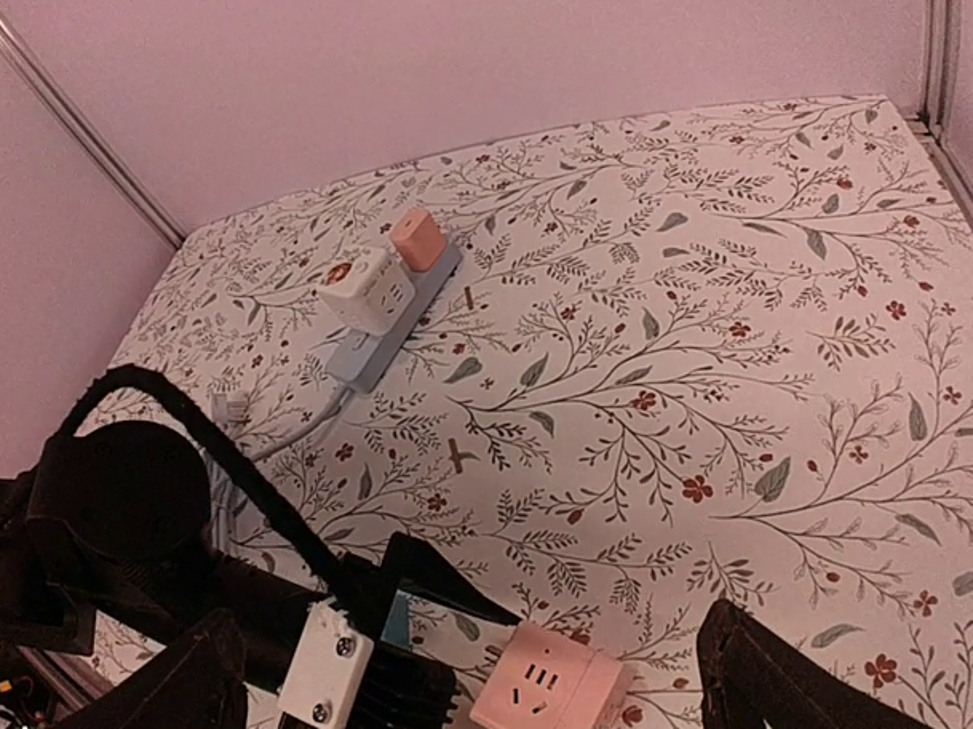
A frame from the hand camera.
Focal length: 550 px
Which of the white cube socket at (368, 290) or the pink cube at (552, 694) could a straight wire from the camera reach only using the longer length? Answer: The white cube socket
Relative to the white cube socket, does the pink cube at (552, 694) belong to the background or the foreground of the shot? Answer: The foreground
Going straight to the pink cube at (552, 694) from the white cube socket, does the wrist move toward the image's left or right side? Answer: Right
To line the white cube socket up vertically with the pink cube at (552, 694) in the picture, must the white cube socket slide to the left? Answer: No
